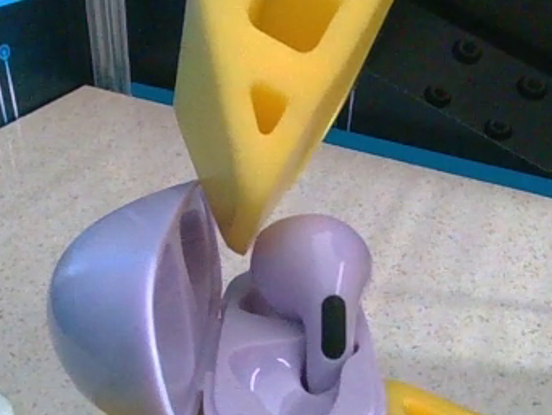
[request] Estimate depth: the spot at column 315, row 260. Answer in inches. Answer in JSON.
[reply] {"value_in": 3.1}
[request] please estimate depth for the spot at column 162, row 181
Answer in inches. Answer in JSON.
[reply] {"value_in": 26.8}
[request] How much distance lies between the spot at column 125, row 54 and the spot at column 320, row 246, point to point? Answer in inches. Answer in JSON.
[reply] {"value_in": 34.7}
[request] Relative to the spot at column 320, row 246, how far back does the spot at column 125, row 54 sit? Answer in inches. Answer in JSON.
[reply] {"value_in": 32.4}
[request] Please compare the spot at column 407, row 89 and the spot at column 341, row 286 and say which is nearer to the camera. Answer in JSON.
[reply] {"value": "spot at column 341, row 286"}
